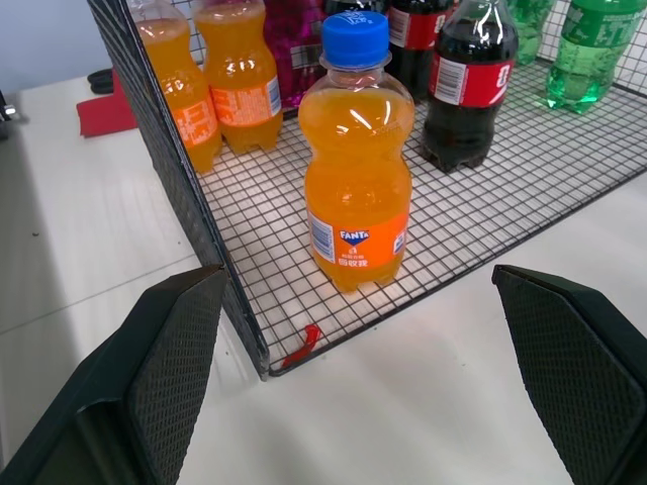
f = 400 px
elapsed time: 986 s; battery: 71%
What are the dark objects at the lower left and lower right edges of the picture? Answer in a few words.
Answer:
Your gripper's fingers
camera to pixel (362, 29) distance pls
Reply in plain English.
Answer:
The distance between the lens and pixel (362, 29) is 17 cm.
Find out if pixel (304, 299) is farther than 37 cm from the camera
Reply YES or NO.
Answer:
NO
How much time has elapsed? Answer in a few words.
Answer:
986 seconds
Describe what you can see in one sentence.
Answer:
Your gripper is open in front of a black wire mesh basket on a white surface, holding bottles of orange, dark and green drinks.
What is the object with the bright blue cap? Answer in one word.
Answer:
Bottle
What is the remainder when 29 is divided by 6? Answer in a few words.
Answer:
The remainder is 5
